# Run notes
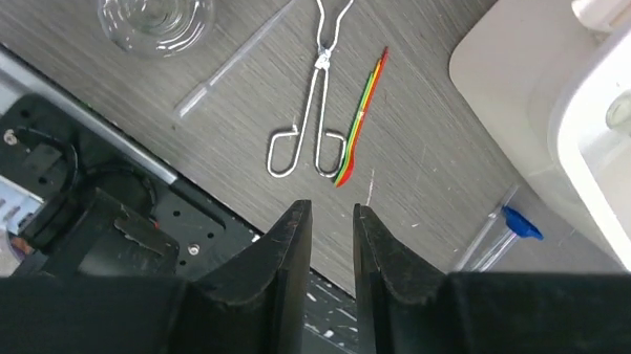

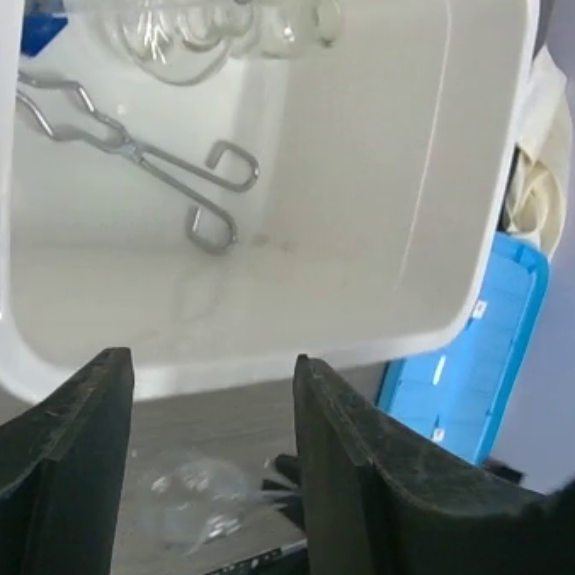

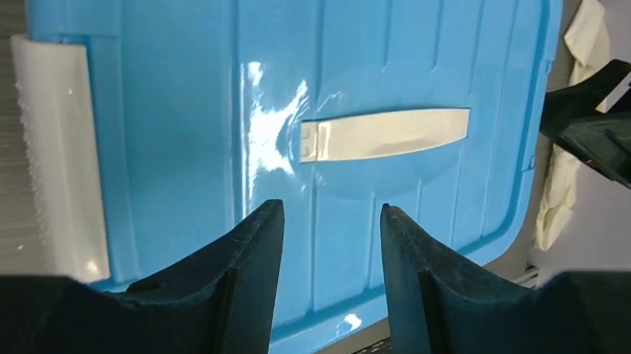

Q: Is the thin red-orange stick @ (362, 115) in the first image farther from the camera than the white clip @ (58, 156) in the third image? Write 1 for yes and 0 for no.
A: 1
